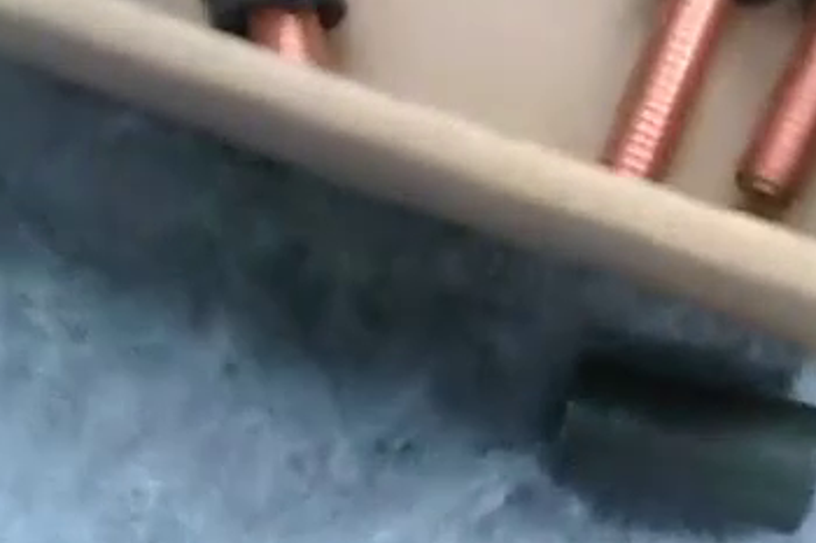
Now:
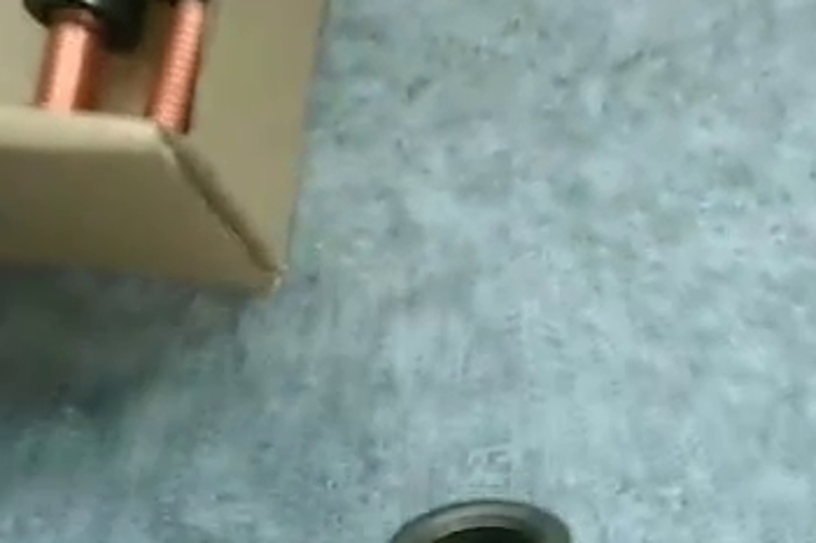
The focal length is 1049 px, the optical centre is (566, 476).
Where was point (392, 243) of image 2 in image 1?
out of view
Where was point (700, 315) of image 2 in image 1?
out of view
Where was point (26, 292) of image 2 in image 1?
[552, 297]
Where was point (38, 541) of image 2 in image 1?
out of view
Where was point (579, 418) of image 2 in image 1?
out of view
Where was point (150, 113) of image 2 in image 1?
[774, 122]
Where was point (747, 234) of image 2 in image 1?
out of view
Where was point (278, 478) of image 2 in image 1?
out of view
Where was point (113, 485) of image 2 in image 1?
out of view
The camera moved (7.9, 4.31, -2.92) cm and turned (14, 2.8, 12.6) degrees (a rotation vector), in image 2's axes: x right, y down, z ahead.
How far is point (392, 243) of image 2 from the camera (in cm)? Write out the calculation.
In image 1: out of view, so can't triangulate
Depth: about 17.6 cm
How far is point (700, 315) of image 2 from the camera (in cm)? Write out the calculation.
In image 1: out of view, so can't triangulate
Depth: about 17.4 cm
